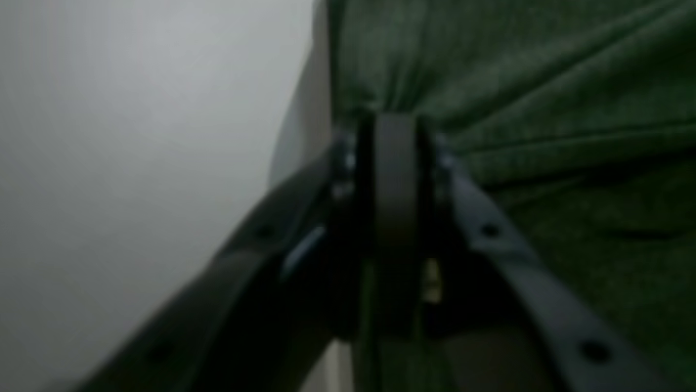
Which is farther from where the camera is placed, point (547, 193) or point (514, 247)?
point (547, 193)

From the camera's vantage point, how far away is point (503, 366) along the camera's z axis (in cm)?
7.3

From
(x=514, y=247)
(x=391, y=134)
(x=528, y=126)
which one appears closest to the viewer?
(x=514, y=247)

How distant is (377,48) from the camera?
5.88 inches

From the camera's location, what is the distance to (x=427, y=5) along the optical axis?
152mm

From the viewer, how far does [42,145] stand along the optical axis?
0.572 ft

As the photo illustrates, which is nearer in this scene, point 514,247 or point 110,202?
point 514,247

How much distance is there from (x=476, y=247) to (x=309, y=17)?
0.120 m

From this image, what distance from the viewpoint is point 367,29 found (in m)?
0.151

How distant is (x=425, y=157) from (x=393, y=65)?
52 millimetres

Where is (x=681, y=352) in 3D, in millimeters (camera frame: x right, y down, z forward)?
(100, 47, 153)

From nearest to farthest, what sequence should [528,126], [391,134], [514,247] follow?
1. [514,247]
2. [391,134]
3. [528,126]

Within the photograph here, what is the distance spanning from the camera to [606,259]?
0.154 m

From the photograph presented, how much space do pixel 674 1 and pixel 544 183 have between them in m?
0.070

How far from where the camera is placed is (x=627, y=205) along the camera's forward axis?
15.5cm

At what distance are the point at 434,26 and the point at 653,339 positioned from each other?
11.3 centimetres

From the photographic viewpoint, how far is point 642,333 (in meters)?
0.152

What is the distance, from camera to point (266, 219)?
90mm

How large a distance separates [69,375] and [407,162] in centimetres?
13.4

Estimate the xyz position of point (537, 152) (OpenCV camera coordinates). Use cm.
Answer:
(5.4, -1.2, 14.6)

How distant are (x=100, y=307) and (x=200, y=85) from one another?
3.02 inches

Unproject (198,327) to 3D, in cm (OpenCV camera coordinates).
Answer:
(-1.8, 1.6, 6.7)
